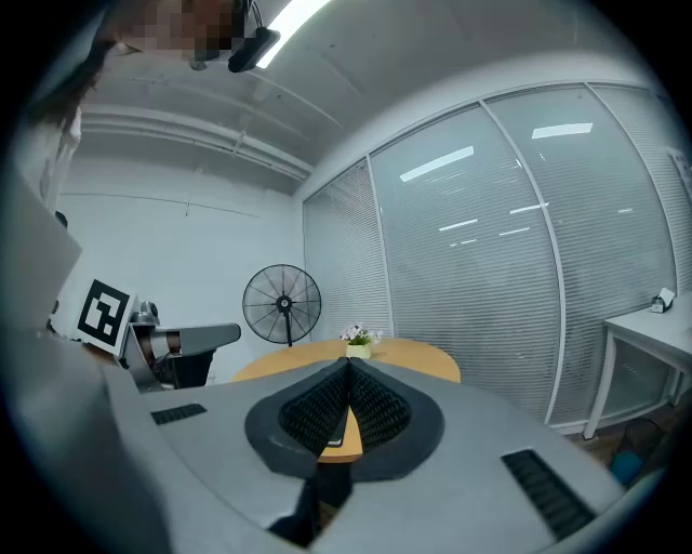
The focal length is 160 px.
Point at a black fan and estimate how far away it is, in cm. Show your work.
Position in the image: (282, 301)
Endpoints: (248, 287), (316, 320)
Apparent size = √((316 − 248)² + (320 − 287)²) = 76 px
Actual size ≈ 75.2 cm
Distance = focal length × actual size ÷ apparent size = 160 × 75.2 ÷ 76 = 158.3 cm
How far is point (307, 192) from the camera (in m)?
2.01
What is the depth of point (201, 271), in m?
1.31
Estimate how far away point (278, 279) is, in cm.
155.6
